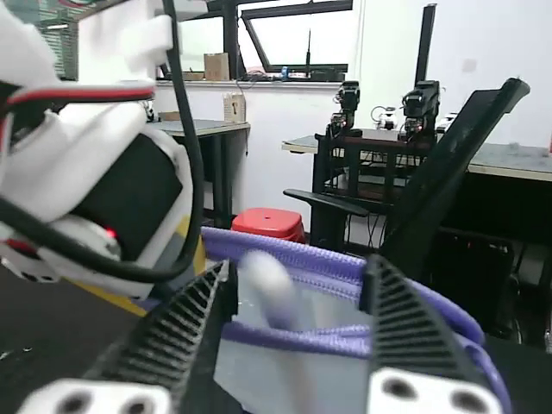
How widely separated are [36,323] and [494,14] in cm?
183.0

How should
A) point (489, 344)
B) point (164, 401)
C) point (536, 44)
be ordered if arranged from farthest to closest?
point (536, 44) → point (489, 344) → point (164, 401)

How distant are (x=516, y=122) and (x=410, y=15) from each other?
25.21 inches

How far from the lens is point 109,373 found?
81 millimetres

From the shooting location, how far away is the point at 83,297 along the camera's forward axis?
404mm

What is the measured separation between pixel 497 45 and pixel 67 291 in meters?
1.768

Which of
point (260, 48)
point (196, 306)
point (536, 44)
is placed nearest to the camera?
point (196, 306)

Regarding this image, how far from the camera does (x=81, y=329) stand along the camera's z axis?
358 mm

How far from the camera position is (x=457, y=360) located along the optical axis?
8.0cm

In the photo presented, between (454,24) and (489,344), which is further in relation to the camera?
(454,24)

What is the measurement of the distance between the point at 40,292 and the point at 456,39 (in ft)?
5.837

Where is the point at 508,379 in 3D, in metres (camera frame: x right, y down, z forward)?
(0.187, 0.139, 0.307)

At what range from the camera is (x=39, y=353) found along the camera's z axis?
13.01 inches

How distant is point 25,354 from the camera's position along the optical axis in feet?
1.077

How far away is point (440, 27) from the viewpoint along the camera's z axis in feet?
5.458

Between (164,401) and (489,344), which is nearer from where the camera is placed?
(164,401)

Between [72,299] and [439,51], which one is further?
[439,51]

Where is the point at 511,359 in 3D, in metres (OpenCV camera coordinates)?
(0.202, 0.131, 0.328)

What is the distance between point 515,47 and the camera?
60.68 inches

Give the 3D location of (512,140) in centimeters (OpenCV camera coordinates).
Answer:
(101.8, -26.4, 165.1)

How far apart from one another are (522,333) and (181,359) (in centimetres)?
182.3

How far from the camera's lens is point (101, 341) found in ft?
1.130

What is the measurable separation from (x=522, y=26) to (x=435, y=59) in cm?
32.9
